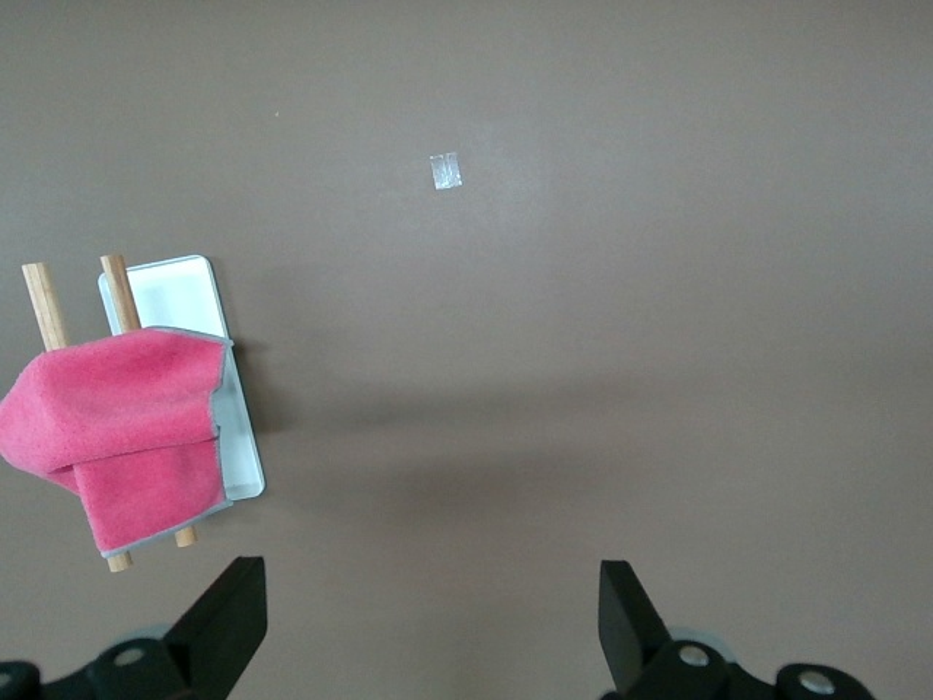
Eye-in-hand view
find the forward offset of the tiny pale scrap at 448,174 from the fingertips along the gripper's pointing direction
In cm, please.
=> 37.6 cm forward.
